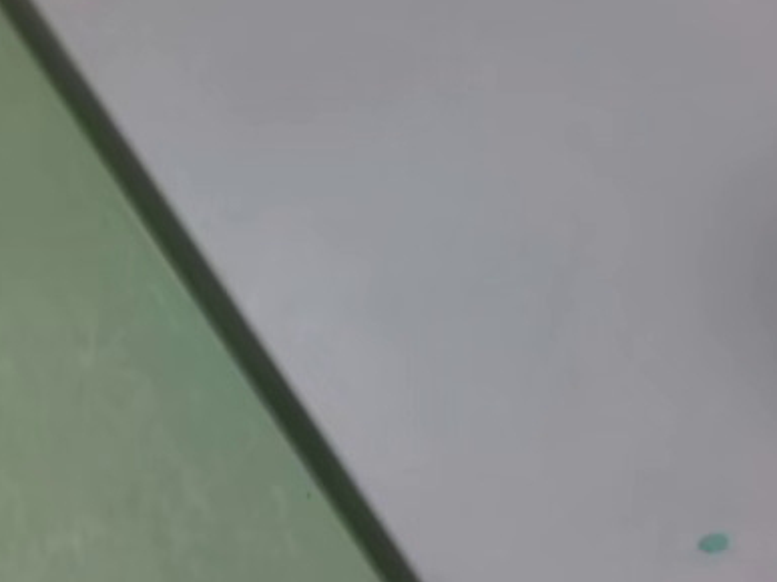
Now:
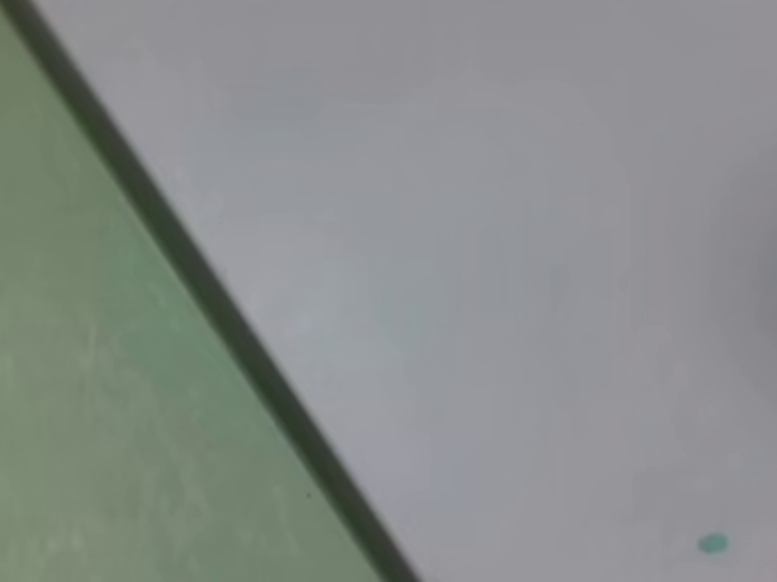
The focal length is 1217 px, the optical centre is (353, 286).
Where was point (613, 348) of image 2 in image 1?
[612, 348]
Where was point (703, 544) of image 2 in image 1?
[702, 543]
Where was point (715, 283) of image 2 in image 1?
[715, 284]
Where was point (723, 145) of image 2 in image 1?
[723, 145]
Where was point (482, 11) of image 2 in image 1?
[482, 10]
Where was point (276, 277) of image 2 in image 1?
[275, 278]
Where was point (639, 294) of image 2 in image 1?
[639, 294]
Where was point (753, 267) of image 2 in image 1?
[753, 268]
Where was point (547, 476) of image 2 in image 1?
[546, 477]
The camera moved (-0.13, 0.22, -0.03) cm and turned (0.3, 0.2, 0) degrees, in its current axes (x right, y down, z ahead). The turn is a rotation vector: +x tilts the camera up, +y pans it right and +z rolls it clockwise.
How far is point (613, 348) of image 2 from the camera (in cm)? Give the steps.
In image 1: (612, 348)
Lens distortion: small
Without the rotation = (612, 348) rotated by (-0.3, -0.2, 0) degrees = (608, 354)
Parallax in y = 354 - 348 = 6 px, too small to triangulate
Estimated depth ≈ 37.6 cm
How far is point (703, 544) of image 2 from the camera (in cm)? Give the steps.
In image 1: (702, 543)
Lens distortion: small
Without the rotation = (702, 543) rotated by (-0.3, -0.2, 0) degrees = (698, 549)
Parallax in x = 698 - 703 = -5 px, too small to triangulate
Estimated depth ≈ 37.1 cm
